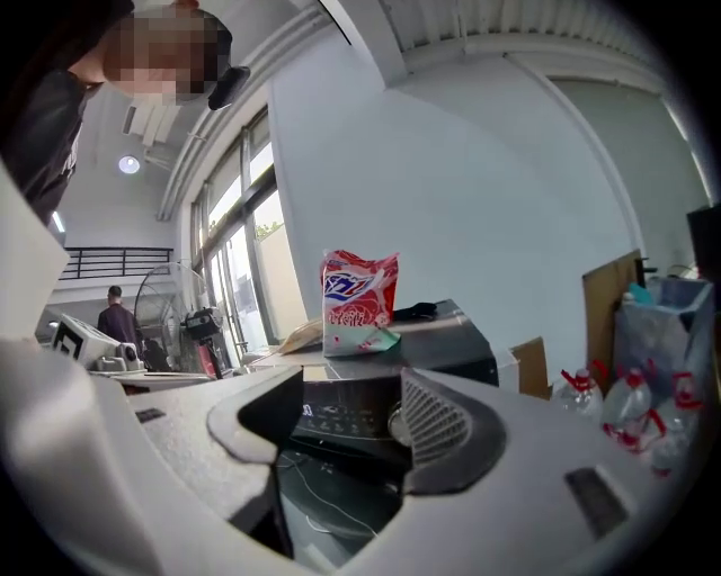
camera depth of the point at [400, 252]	92.8 cm.
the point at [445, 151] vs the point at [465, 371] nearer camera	The point at [465, 371].
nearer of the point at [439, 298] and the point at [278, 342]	The point at [439, 298].
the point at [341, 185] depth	104.8 cm.
